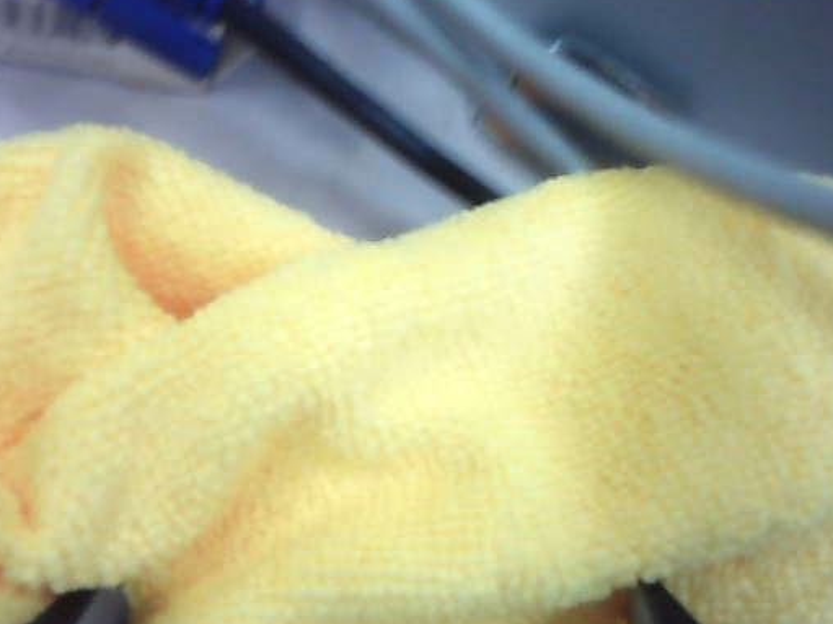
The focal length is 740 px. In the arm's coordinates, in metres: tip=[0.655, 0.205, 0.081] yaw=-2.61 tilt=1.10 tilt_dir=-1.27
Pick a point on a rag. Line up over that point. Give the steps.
Rag: pixel (434, 386)
Going straight down, the gripper lands at: (372, 576)
Offset right in the picture ≈ 0.002 m
Offset up in the picture ≈ 0.022 m
Picture right, in the arm's axes = (cos(yaw), sin(yaw)) = (cos(-2.61), sin(-2.61)) = (-0.862, -0.507)
Picture up, in the arm's axes = (-sin(yaw), cos(yaw)) = (0.507, -0.862)
Move = offset right × picture right + offset up × picture up = 0.002 × (-0.862, -0.507) + 0.022 × (0.507, -0.862) = (0.009, -0.020) m
Target = tip + move = (0.655, 0.205) + (0.009, -0.020) = (0.664, 0.185) m
Length of the move = √(0.009² + (-0.020)²) = 0.022 m
Lined up before moving (within 0.02 m)? 0.022 ≥ 0.02, so no
